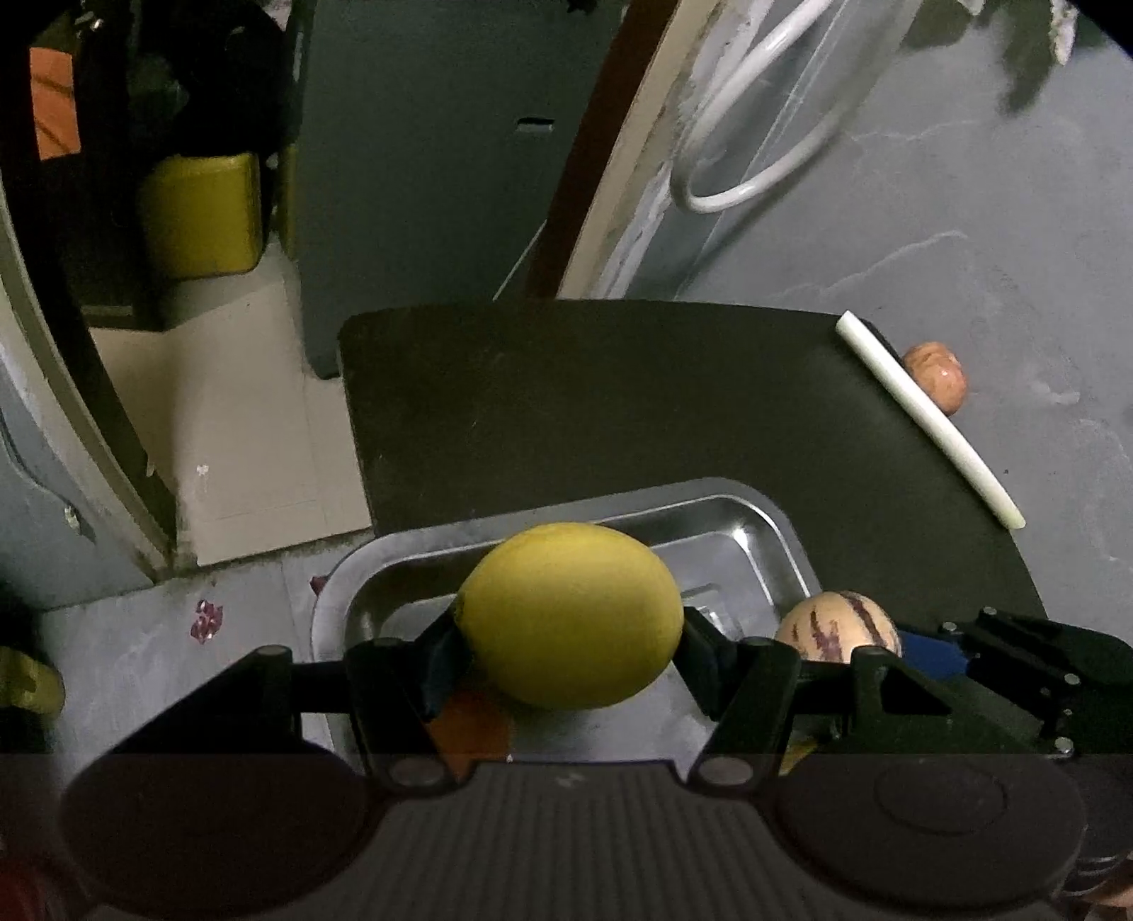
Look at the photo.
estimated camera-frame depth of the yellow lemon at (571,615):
12.5 centimeters.
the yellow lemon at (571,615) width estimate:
5.7 centimeters.
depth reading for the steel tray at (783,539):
22.7 centimeters.
